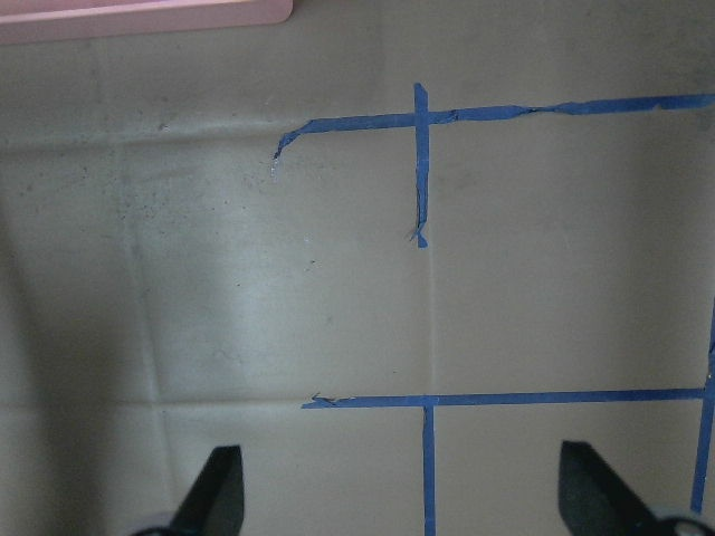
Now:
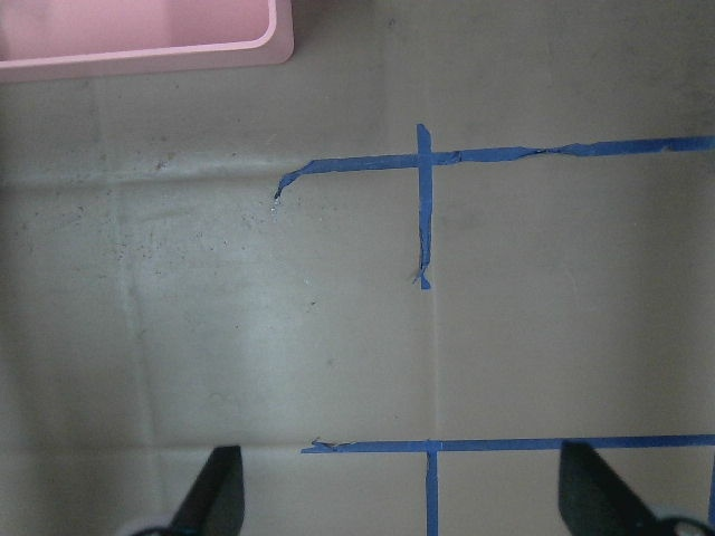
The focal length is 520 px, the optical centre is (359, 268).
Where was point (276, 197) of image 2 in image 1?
[276, 156]
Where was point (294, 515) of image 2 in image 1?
[295, 468]
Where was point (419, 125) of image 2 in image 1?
[416, 84]
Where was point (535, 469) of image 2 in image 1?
[528, 423]
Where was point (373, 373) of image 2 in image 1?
[371, 330]
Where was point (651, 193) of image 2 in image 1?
[643, 151]
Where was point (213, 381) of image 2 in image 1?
[216, 338]
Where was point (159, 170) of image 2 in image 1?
[161, 130]
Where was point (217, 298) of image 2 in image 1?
[219, 257]
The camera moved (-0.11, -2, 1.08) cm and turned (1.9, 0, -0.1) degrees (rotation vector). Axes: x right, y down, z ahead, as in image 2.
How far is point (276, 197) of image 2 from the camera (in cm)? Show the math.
In image 1: (276, 156)
Lens distortion: small
With the camera's turn undone = (276, 156) rotated by (-1.9, 0, 0.1) degrees = (277, 174)
Shift in y = 174 − 197 = -23 px
Pixels from centre = 174 − 268 = -94 px
Depth = (focal length × move down − pixels from centre × move ahead) / shift = (520 × (-2) − (-94) × 1.08) / (-23) = (-1040 − (-101.52)) / (-23) = -938.48 / (-23) = 40.8 cm
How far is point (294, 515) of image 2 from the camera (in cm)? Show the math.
In image 1: (295, 468)
Lens distortion: small
With the camera's turn undone = (295, 468) rotated by (-1.9, 0, 0.1) degrees = (294, 488)
Shift in y = 488 − 515 = -27 px
Pixels from centre = 488 − 268 = 220 px
Depth = (focal length × move down − pixels from centre × move ahead) / shift = (520 × (-2) − 220 × 1.08) / (-27) = (-1040 − 237.6) / (-27) = -1277.6 / (-27) = 47.3 cm
